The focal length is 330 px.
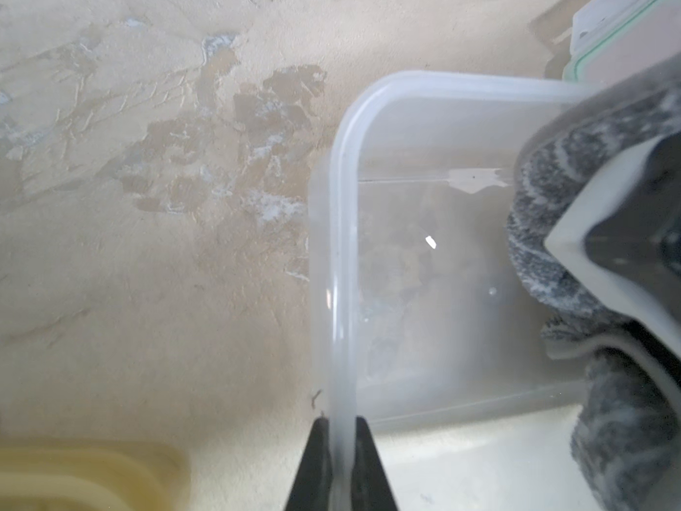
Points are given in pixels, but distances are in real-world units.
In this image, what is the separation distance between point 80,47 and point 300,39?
0.119m

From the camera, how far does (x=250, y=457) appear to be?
0.477 ft

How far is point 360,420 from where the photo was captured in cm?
9.1

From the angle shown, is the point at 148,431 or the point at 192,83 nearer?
the point at 148,431

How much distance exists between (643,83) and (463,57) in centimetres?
16.0

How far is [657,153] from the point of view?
0.269ft

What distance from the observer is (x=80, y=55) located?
174 millimetres

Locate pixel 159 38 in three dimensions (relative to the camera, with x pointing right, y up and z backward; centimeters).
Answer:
(-10.2, 11.5, -18.2)

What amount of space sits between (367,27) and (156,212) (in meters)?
0.164

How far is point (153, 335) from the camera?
15.1cm

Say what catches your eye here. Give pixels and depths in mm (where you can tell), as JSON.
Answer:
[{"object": "clear lunch box", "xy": [340, 266]}, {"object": "table", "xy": [91, 266], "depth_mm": 153}]

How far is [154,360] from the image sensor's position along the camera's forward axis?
0.149 m

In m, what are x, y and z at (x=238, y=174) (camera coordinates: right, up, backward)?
(-0.054, 0.040, -0.173)

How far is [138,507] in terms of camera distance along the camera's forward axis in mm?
136

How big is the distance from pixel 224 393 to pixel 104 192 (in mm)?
108

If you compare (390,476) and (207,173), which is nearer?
(390,476)

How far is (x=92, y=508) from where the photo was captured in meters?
0.134
